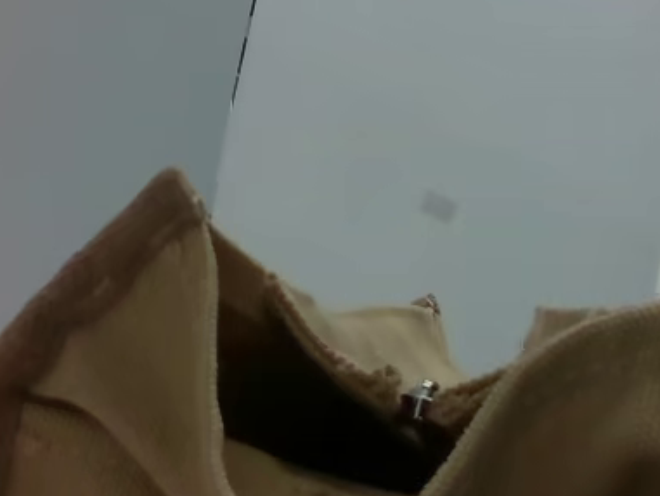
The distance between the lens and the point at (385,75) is 0.949 m.
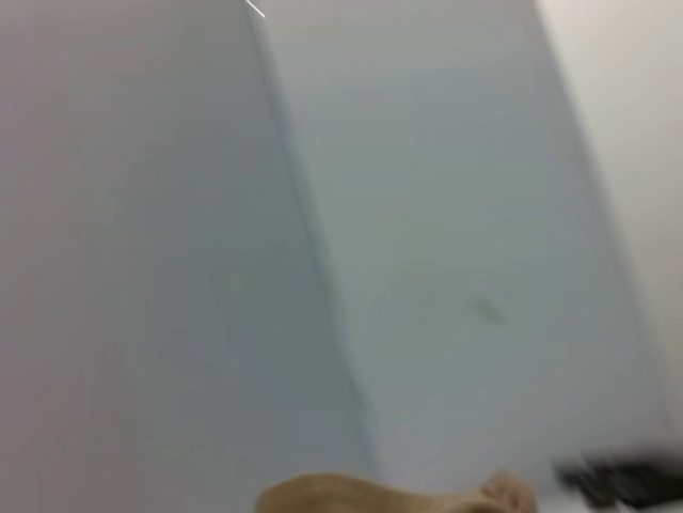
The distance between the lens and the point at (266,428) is 0.470 m.
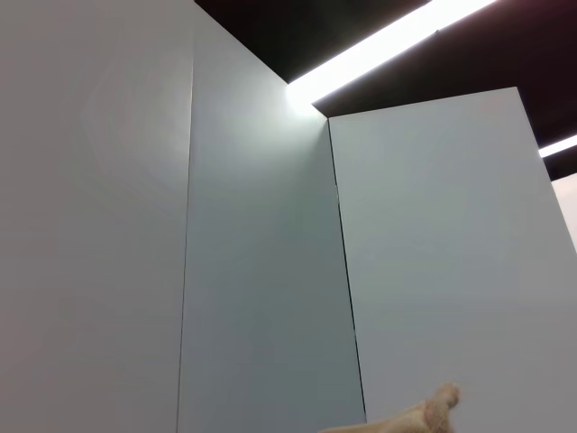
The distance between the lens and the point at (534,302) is 0.953 m.
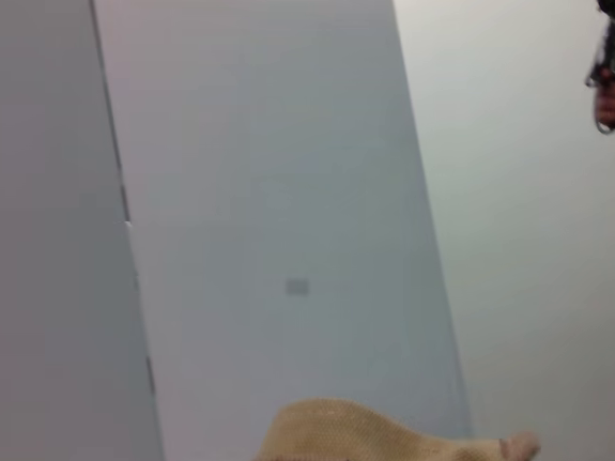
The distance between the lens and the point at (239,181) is 0.852 m.
